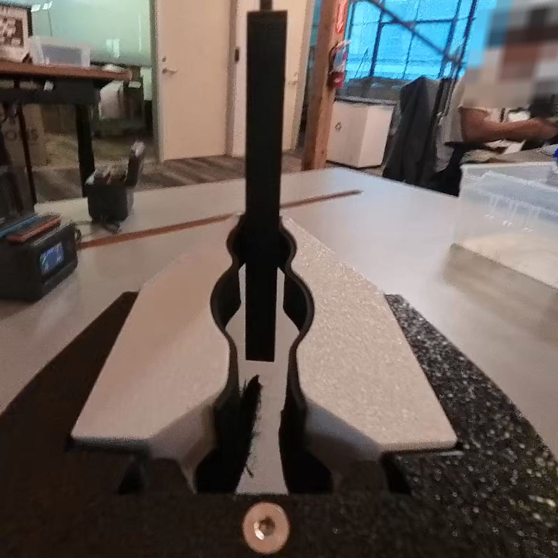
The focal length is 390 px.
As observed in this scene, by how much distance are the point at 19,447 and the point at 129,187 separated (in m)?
0.455

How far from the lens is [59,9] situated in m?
3.015

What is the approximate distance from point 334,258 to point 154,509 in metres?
0.075

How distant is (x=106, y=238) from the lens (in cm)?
43.6

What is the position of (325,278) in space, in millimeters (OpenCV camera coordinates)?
(12, -1, 101)

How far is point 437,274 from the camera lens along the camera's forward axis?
43.9 centimetres

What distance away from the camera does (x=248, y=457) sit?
20.5cm

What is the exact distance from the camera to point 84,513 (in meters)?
0.052

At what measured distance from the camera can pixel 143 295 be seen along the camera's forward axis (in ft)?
0.306

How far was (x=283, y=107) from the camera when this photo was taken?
0.092 m

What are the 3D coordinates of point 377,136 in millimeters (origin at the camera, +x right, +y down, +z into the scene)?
(1182, -1746, 4666)

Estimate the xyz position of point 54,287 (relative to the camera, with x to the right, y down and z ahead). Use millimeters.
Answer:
(-195, 6, 328)

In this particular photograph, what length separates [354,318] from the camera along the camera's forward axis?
90 mm

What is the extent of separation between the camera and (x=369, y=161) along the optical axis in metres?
4.764
